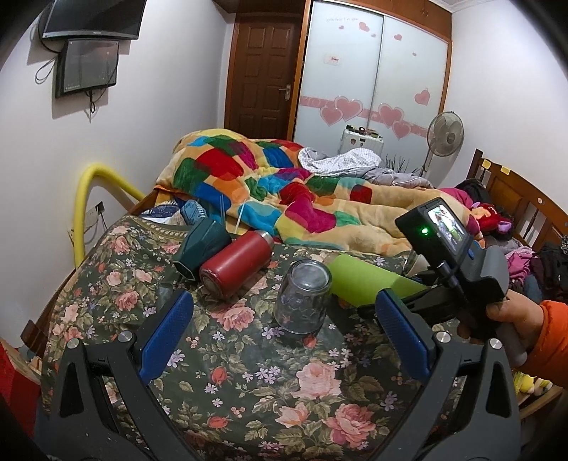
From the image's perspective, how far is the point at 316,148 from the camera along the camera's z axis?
6.804 feet

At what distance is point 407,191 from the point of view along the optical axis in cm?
70.6

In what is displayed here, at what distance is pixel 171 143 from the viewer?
1.645m

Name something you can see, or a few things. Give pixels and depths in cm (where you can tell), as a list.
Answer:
- clear glass jar [304,296]
- tabletop [248,372]: 21.7 cm
- patchwork quilt [269,187]: 81.4 cm
- red flask [235,266]: 29.4 cm
- dark green cup [202,248]: 30.5 cm

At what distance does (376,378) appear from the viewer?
0.213m

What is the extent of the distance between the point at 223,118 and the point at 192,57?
1.092m

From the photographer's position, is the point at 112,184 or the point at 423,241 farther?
the point at 112,184

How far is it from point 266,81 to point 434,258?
9.169 ft

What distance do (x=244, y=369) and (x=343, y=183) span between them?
2.433 ft

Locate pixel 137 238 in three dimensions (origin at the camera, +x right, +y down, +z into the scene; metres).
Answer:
(-0.379, 0.024, 0.470)

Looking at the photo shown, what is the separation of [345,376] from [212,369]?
0.535 feet

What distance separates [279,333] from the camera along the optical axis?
26.6 cm

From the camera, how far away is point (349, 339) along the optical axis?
26.2 centimetres

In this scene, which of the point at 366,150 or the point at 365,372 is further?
the point at 366,150

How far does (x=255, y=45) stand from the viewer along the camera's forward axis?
1.967 meters

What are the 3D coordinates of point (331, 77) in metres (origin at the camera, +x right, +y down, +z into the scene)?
(0.441, -1.436, 1.672)

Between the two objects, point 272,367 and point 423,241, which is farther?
point 272,367

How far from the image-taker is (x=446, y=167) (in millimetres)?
1634
